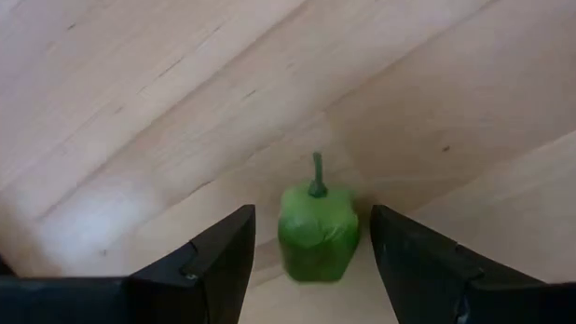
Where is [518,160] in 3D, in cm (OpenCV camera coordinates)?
(7.4, 0.0, 9.6)

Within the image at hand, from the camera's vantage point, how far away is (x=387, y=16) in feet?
0.306

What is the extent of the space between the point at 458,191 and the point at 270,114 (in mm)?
69

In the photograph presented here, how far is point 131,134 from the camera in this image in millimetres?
117

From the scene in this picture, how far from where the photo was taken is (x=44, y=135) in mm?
124

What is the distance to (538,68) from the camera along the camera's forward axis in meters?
0.090

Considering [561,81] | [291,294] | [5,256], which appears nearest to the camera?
[561,81]

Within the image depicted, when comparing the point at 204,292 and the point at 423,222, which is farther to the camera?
the point at 423,222

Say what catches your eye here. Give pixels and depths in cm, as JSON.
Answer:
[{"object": "small green pepper", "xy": [318, 240], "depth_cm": 9.0}]

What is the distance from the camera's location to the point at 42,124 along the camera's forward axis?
0.404ft

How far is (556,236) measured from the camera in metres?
0.099

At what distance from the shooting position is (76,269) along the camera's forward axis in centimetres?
13.8

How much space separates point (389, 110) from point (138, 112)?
0.091m

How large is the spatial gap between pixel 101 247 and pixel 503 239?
0.161 m

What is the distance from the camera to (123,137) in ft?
0.388

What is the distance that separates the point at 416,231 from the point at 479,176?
37 millimetres

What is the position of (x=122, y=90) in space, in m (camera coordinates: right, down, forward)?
(-0.063, -0.027, 0.114)
